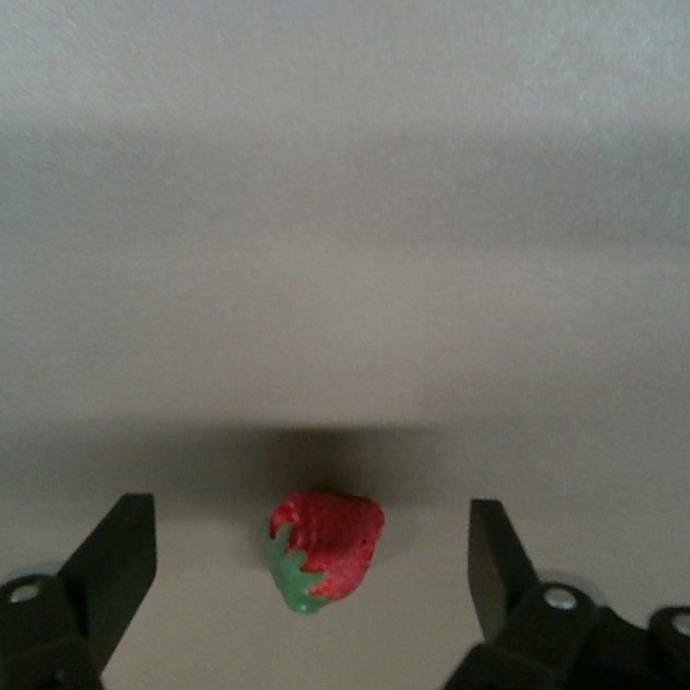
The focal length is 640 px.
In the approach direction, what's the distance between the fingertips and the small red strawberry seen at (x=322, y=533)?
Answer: 7 millimeters
